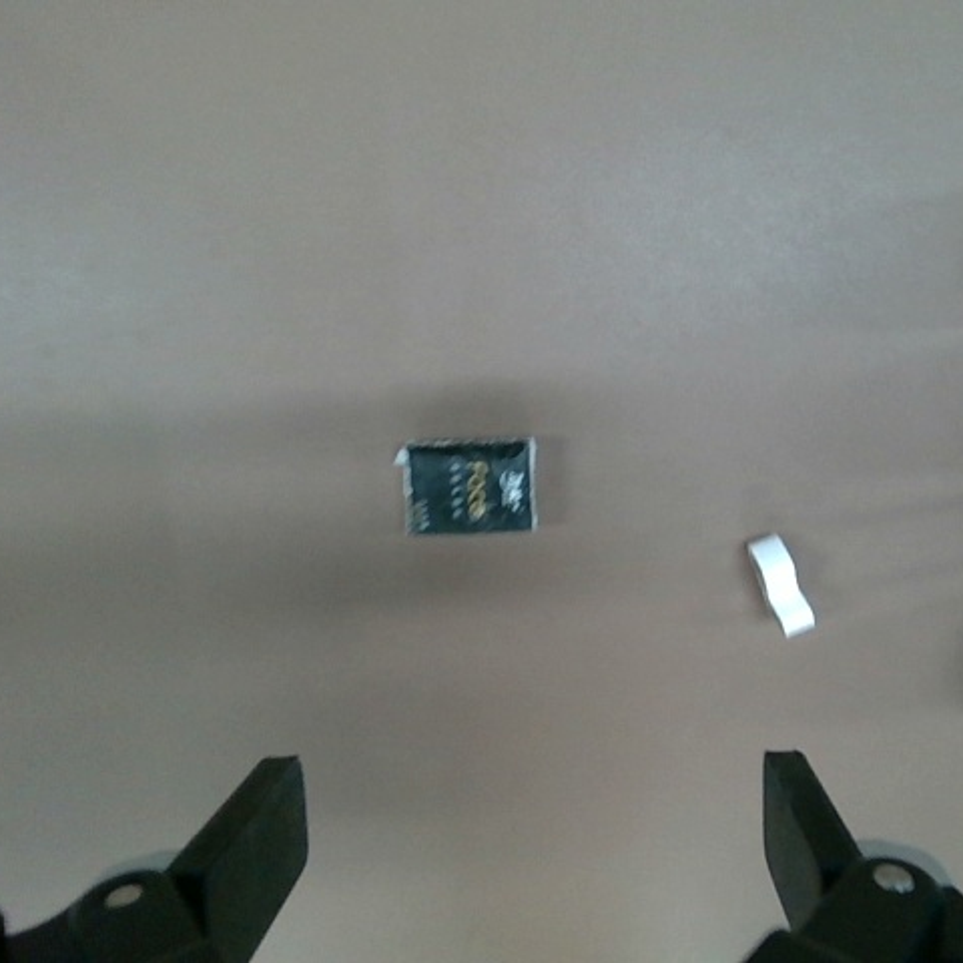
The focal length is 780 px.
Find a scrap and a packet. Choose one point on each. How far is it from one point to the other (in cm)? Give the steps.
Scrap: at (783, 586), depth ~ 45.6 cm
Packet: at (468, 490), depth ~ 44.1 cm
Offset across the image ~ 19.1 cm
Depth offset = 45.6 - 44.1 = 1.5 cm
Total distance = sqrt(offset across the image**2 + depth offset**2) = sqrt(19.1**2 + 1.5**2) = 19.2 cm
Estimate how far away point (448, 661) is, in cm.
48.9
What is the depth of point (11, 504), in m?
0.473
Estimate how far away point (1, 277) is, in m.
0.444
